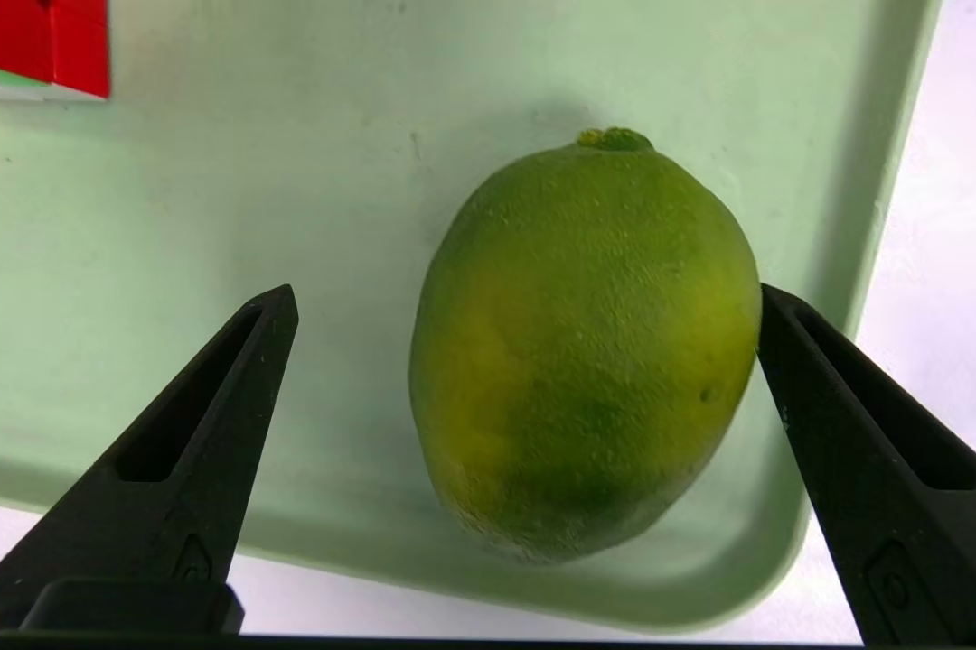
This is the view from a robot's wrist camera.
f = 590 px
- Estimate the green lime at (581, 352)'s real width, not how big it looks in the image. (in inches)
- Somewhere near 2.3 inches.
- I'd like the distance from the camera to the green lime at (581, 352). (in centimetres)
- 8.7 centimetres.
